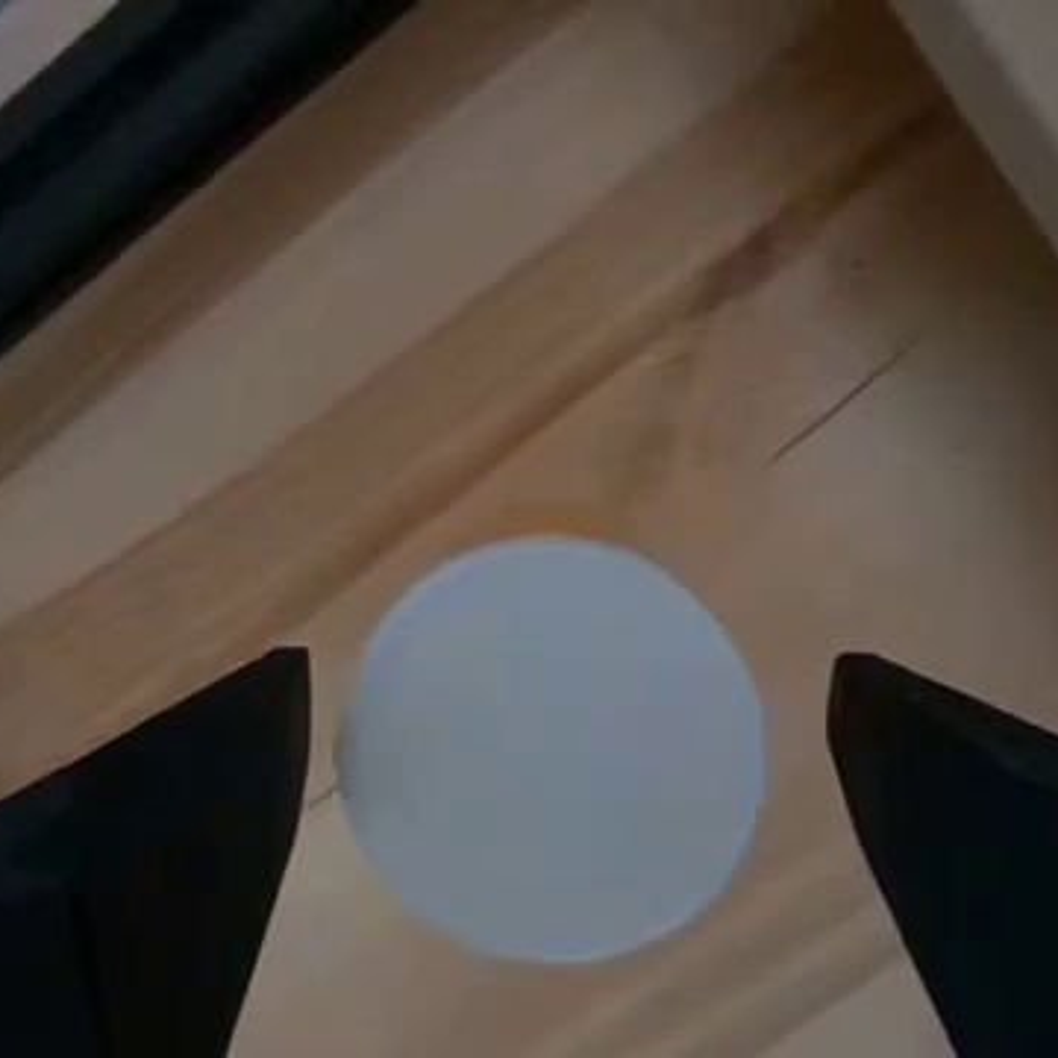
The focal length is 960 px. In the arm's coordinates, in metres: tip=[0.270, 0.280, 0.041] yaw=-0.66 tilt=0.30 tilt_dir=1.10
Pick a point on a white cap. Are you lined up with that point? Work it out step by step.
White cap: at (551, 747)
Where the gripper would land: (591, 703)
Gap right in the picture ≈ -0.004 m
Gap up in the picture ≈ -0.002 m
Picture right, in the arm's axes = (cos(yaw), sin(yaw)) = (cos(-0.66), sin(-0.66)) = (0.790, -0.613)
Picture up, in the arm's axes = (-sin(yaw), cos(yaw)) = (0.613, 0.790)
Move = gap right × picture right + gap up × picture up = -0.004 × (0.790, -0.613) + (-0.002) × (0.613, 0.790) = (-0.004, 0.001) m
New position = tip + move = (0.270, 0.280) + (-0.004, 0.001) = (0.266, 0.281) m
Length of the move = √((-0.004)² + 0.001²) = 0.004 m
Lined up (within 0.02 m)? 0.004 < 0.02, so yes
